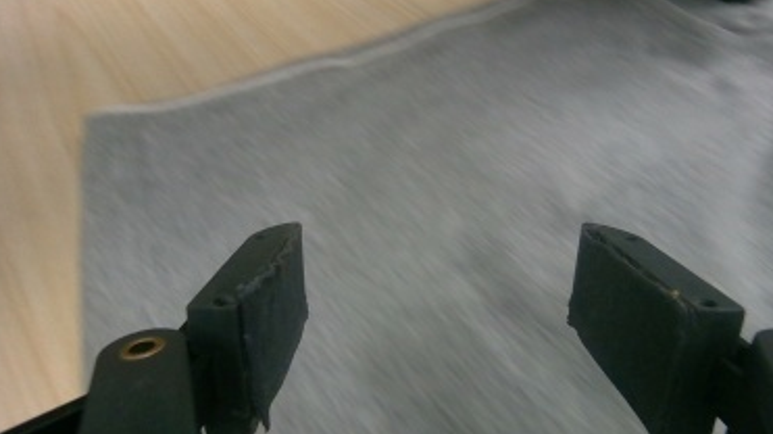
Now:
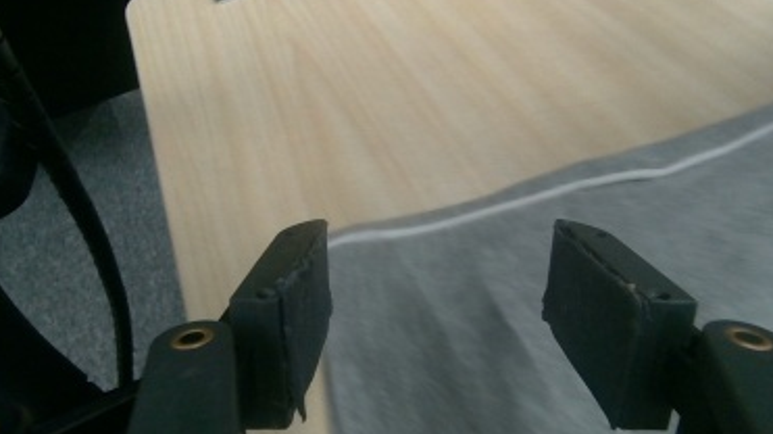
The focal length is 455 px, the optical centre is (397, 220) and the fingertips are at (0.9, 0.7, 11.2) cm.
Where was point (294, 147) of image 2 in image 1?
[53, 100]
